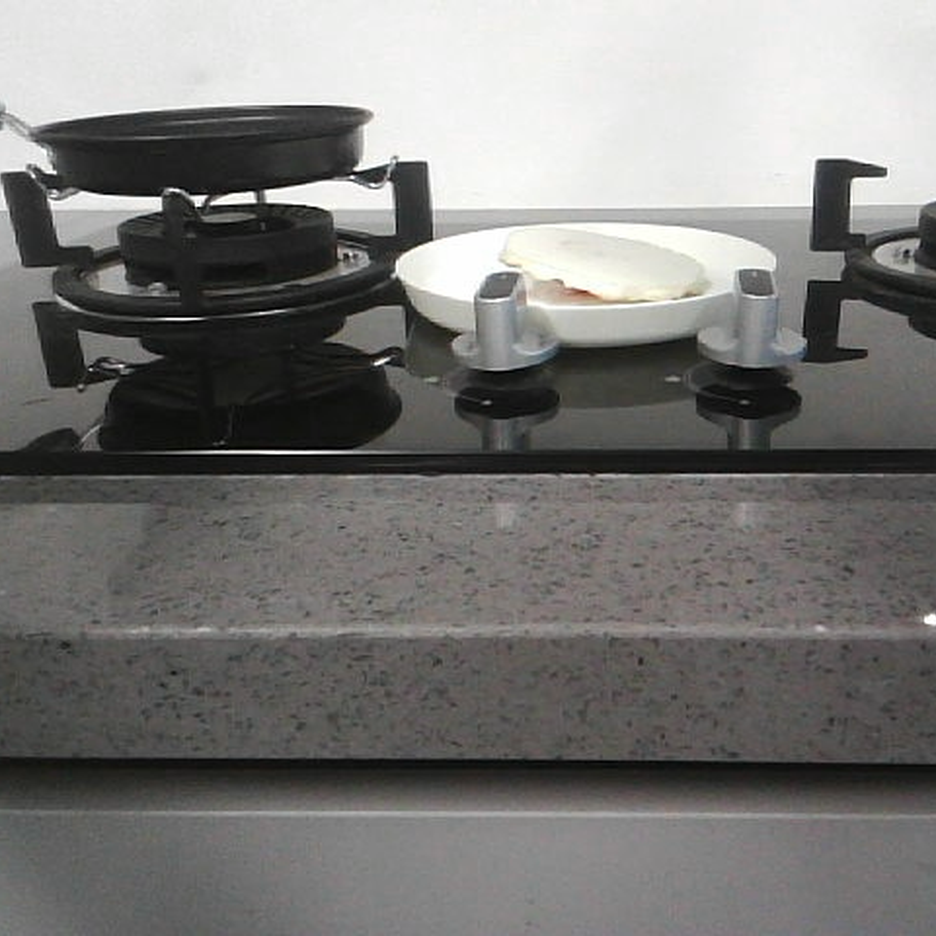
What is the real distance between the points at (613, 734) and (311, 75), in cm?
67.9
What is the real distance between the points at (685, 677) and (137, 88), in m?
0.745
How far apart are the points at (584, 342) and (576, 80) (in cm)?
43.5
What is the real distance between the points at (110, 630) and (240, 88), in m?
0.648
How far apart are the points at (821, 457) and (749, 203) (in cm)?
51.9
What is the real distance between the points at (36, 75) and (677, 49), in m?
0.508
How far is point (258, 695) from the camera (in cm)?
24.0
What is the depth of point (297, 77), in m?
0.758
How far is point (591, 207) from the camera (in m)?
0.787
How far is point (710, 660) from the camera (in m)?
0.234
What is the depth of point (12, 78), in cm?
76.4
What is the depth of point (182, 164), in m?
0.433
